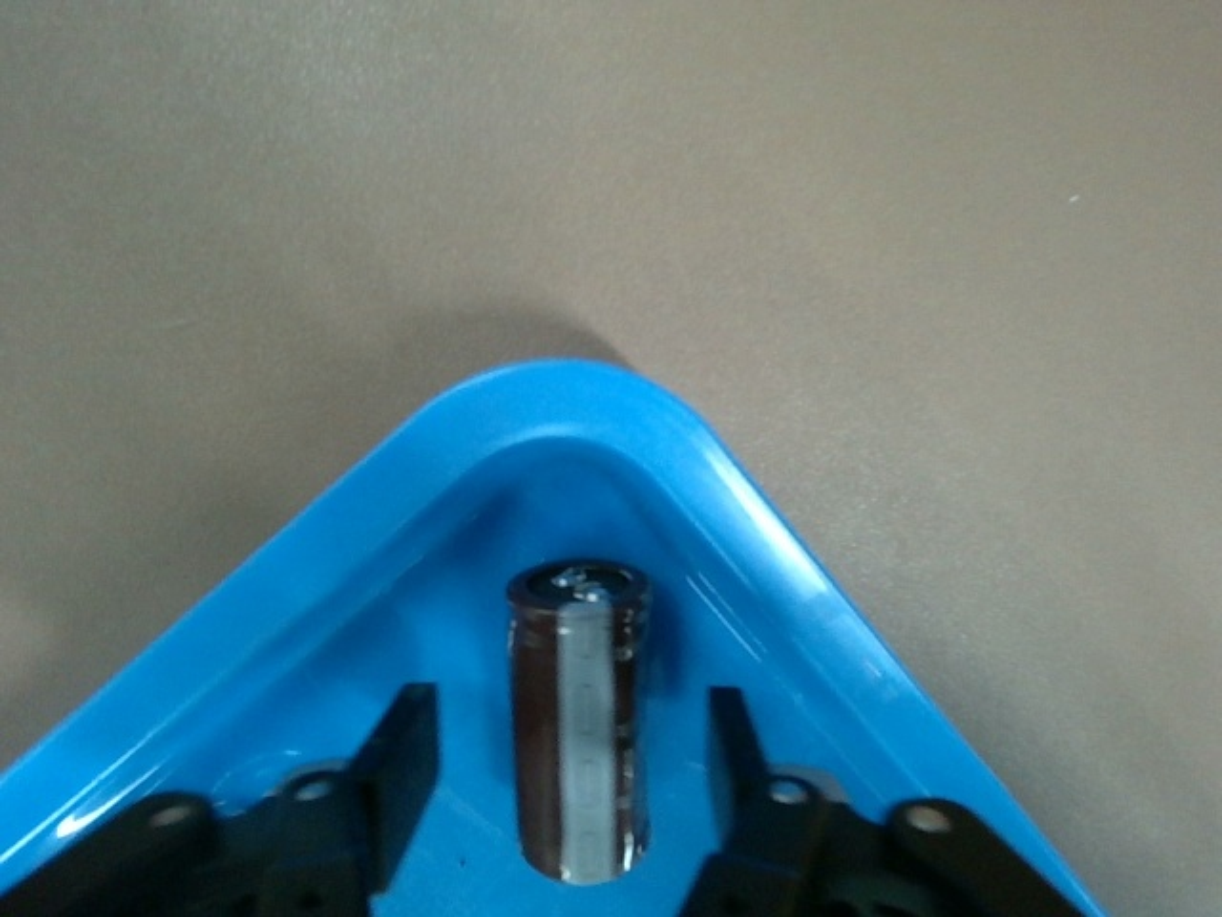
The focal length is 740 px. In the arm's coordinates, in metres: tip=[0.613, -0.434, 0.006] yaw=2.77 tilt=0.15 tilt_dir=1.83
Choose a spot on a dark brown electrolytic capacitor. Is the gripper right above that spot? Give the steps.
Dark brown electrolytic capacitor: at (581, 736)
Spot straight below the gripper: (570, 746)
Offset right in the picture ≈ 0.001 m
Offset up in the picture ≈ 0.016 m
Picture right, in the arm's axes = (cos(yaw), sin(yaw)) = (cos(2.77), sin(2.77)) = (-0.932, 0.363)
Picture up, in the arm's axes = (-sin(yaw), cos(yaw)) = (-0.363, -0.932)
Move = offset right × picture right + offset up × picture up = 0.001 × (-0.932, 0.363) + 0.016 × (-0.363, -0.932) = (-0.007, -0.015) m
New position = tip + move = (0.613, -0.434) + (-0.007, -0.015) = (0.606, -0.449) m
Length of the move = √((-0.007)² + (-0.015)²) = 0.017 m
Lined up (within 0.02 m)? 0.017 < 0.02, so yes
